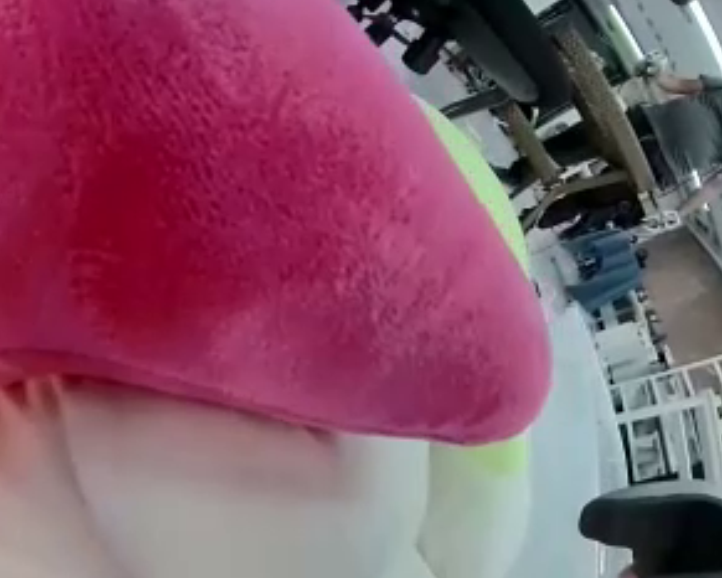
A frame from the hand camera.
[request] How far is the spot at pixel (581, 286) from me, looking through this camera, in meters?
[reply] approx. 3.437m
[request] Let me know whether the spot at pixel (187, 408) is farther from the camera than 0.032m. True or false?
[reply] true
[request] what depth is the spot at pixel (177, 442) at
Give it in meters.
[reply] approx. 0.073m
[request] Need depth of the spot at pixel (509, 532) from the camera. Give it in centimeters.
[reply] approx. 28.8cm
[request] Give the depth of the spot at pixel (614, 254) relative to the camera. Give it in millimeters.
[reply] approx. 3261mm
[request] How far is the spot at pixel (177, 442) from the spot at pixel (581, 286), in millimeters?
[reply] approx. 3946mm
